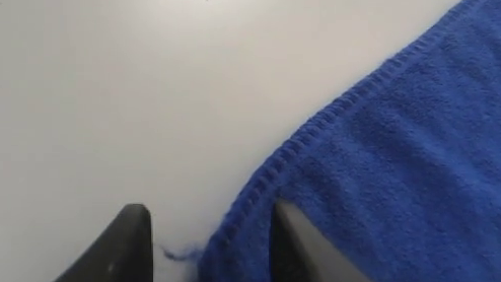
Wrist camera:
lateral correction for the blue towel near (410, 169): right
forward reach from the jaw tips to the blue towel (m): 0.042
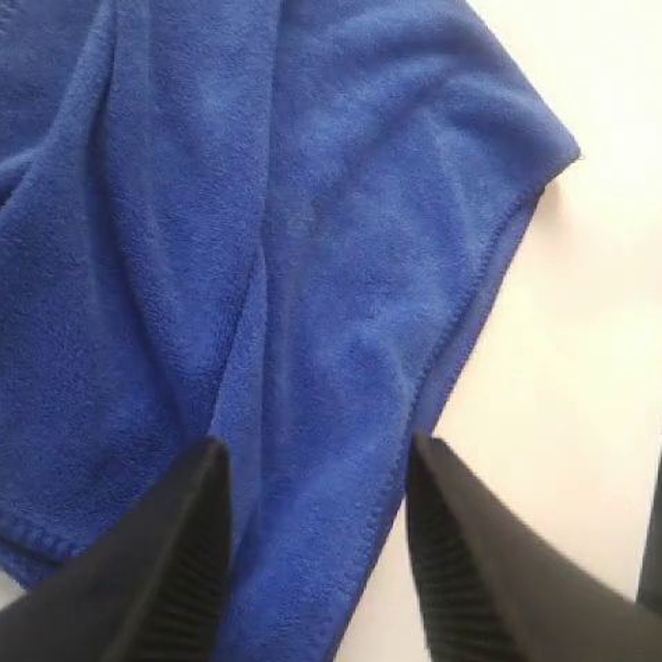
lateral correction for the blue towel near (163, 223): left
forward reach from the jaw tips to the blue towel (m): 0.127
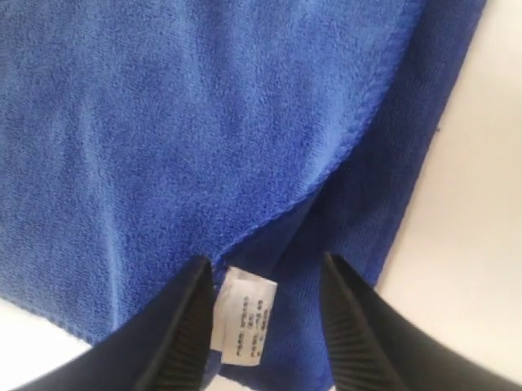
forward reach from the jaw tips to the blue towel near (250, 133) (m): 0.039
